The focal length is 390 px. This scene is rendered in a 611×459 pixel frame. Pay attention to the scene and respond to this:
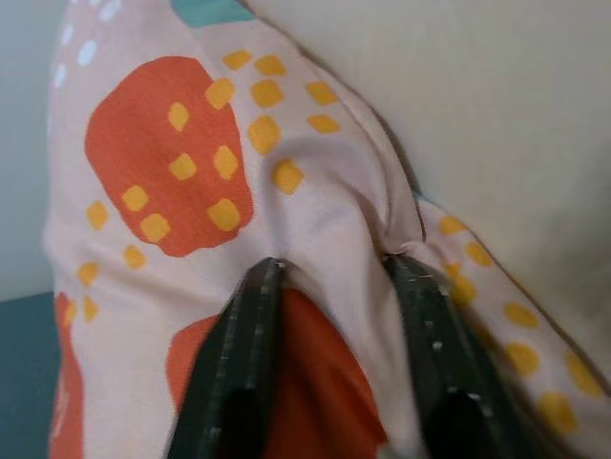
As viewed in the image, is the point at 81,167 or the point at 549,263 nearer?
the point at 549,263

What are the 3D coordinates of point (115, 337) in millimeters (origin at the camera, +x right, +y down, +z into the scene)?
(-60, 34, 121)

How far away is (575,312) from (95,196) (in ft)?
0.491

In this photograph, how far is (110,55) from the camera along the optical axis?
0.448ft

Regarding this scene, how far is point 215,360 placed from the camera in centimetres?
7.5

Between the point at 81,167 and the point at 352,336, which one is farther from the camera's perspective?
the point at 81,167

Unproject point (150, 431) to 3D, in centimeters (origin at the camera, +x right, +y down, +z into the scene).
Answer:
(-4.3, 5.5, 10.4)

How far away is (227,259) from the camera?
110 millimetres

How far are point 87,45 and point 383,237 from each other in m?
0.134

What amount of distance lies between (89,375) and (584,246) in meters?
0.146

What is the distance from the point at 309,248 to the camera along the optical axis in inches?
3.97

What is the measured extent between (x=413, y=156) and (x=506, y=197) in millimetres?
31

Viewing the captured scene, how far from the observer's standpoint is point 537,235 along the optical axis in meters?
0.101

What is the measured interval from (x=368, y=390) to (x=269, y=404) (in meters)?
0.023

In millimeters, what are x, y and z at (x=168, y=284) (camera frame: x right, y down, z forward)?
(-42, 17, 116)

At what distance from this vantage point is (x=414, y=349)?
8.2 cm

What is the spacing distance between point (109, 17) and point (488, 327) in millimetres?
163

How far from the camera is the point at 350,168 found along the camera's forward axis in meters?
0.103

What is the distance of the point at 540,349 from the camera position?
8.4 centimetres

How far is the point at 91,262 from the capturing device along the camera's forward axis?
134 millimetres

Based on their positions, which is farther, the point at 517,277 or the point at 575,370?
the point at 517,277
